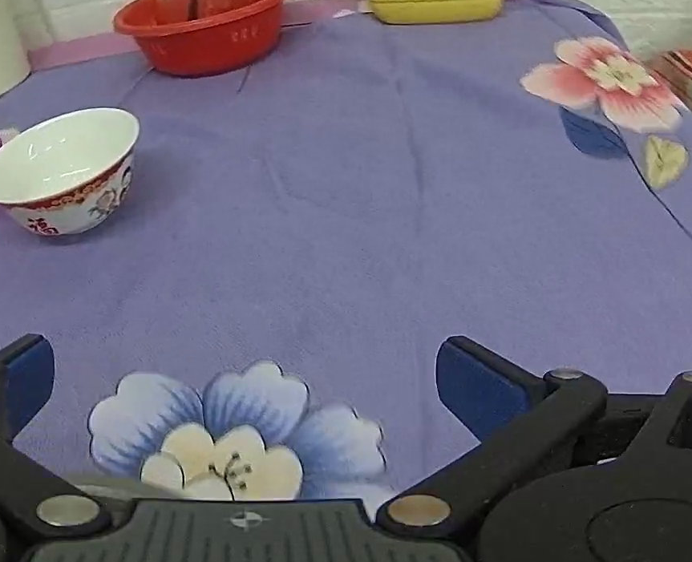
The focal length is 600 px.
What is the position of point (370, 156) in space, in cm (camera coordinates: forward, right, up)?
(38.5, 1.6, 8.0)

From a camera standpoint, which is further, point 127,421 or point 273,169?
point 273,169

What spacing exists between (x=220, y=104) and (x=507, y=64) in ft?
0.807

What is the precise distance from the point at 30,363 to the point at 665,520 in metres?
0.115

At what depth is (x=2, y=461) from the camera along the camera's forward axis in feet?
0.206

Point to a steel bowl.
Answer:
(119, 489)

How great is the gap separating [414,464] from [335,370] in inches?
2.34

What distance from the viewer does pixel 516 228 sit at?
31.7 centimetres

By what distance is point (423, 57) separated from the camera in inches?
19.39

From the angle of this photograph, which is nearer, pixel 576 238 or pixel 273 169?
pixel 576 238

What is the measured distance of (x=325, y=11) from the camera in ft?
2.008

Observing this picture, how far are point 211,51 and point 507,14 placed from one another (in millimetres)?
306

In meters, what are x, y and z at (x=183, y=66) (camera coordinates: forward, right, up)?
(0.512, -0.148, 0.198)

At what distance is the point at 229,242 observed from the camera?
338 mm

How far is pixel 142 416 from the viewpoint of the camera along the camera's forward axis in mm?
252

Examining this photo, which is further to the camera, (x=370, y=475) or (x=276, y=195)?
(x=276, y=195)

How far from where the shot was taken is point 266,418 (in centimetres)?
24.7

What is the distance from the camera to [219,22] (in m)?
0.467
